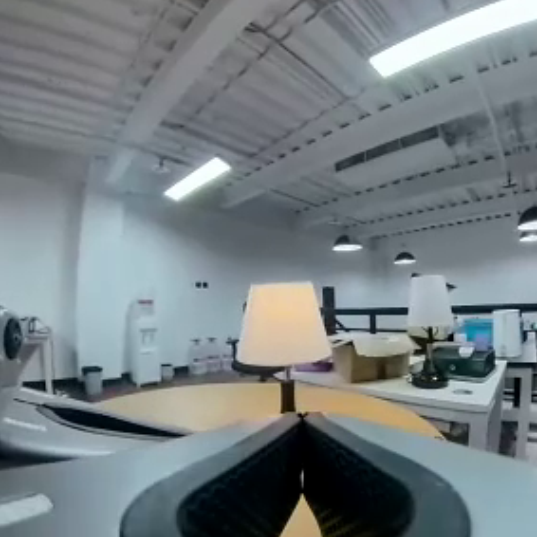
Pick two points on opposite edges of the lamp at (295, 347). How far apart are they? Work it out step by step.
Physical span ≈ 19.4 cm
Endpoints: (238, 347), (329, 347)
Apparent span = 329 − 238 = 91 px
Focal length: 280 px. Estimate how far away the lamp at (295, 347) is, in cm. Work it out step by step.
Distance = focal length × physical span / apparent span = 280 × 19.4 / 91 = 59.7 cm
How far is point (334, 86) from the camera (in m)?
2.337
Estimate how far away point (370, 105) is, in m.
2.592
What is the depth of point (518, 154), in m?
3.150
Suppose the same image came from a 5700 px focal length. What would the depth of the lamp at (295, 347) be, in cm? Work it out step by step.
Distance = focal length × physical span / apparent span = 5700 × 19.4 / 91 = 1215.2 cm
